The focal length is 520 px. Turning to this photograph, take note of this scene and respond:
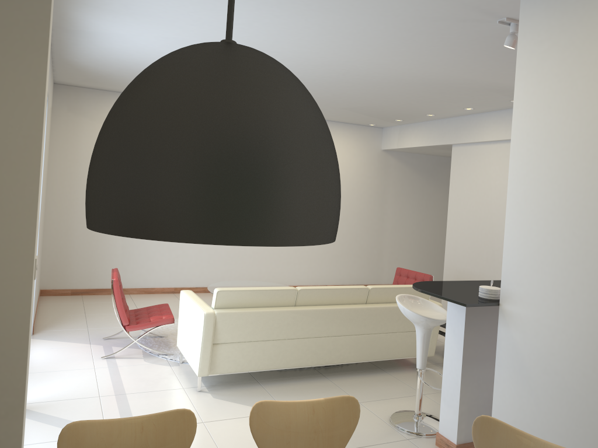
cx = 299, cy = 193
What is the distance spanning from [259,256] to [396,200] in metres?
3.08

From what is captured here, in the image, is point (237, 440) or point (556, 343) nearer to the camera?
point (556, 343)

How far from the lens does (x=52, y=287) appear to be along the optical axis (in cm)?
779

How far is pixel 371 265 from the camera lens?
33.3 feet

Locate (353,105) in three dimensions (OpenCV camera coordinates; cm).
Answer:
(83, -135, 787)

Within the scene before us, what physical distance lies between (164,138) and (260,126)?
18 centimetres

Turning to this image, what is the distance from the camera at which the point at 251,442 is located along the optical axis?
12.2ft

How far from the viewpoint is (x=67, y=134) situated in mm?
7814

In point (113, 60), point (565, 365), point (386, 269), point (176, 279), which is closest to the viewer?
point (565, 365)

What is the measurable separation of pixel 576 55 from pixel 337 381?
3578mm

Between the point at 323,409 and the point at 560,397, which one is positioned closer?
the point at 323,409

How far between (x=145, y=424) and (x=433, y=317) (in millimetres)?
2664

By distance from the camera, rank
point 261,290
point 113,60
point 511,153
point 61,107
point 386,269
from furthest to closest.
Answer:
point 386,269, point 61,107, point 113,60, point 261,290, point 511,153

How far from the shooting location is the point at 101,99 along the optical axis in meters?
8.00

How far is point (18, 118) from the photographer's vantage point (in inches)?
95.4

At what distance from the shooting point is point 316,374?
17.0ft

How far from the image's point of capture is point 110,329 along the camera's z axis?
624cm

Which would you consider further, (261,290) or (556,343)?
(261,290)

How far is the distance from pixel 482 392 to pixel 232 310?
6.91 ft

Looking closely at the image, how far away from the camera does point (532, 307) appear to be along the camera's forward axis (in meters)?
2.99

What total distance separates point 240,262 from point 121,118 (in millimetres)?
8129

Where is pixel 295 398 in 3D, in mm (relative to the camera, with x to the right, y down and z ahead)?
(-33, 1804, 4553)

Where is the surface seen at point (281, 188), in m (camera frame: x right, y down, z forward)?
(-0.03, -0.01, 1.01)
